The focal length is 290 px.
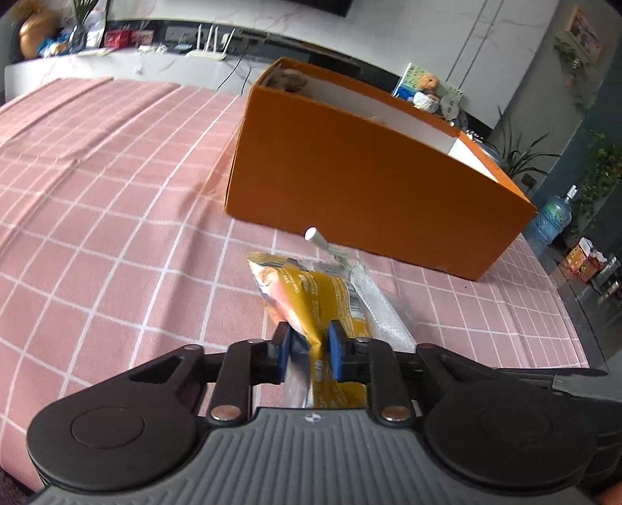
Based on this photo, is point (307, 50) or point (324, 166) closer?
point (324, 166)

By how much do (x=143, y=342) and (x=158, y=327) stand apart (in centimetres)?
1.5

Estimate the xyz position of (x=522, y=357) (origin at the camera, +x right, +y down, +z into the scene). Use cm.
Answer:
(23.6, 11.0, 24.5)

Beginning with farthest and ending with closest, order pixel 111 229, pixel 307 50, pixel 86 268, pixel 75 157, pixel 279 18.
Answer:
pixel 307 50
pixel 279 18
pixel 75 157
pixel 111 229
pixel 86 268

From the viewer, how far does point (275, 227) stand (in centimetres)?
25.4

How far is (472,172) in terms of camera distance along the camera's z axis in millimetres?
208

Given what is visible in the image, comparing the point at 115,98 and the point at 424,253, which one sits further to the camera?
the point at 115,98

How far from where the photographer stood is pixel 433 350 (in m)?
0.093

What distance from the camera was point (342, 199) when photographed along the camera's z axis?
23.3 centimetres

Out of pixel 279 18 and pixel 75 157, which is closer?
pixel 75 157

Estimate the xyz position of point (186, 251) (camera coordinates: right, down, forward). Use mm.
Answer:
(-94, -6, 204)

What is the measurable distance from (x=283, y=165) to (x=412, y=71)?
1.592 metres

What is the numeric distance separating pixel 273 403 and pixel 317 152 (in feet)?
0.564

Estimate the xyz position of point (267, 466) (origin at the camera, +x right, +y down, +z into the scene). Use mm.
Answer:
(-9, 41, 45)

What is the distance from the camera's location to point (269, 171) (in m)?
0.214

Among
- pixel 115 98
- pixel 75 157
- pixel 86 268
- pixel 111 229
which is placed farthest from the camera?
pixel 115 98

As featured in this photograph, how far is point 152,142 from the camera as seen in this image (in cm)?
29.0

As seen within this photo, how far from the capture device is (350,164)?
0.210 metres

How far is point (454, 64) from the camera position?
4.093 feet

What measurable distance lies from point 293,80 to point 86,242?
0.854ft

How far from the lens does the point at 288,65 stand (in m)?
0.320

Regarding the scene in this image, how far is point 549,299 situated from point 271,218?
46.4cm

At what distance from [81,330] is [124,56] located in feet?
5.274
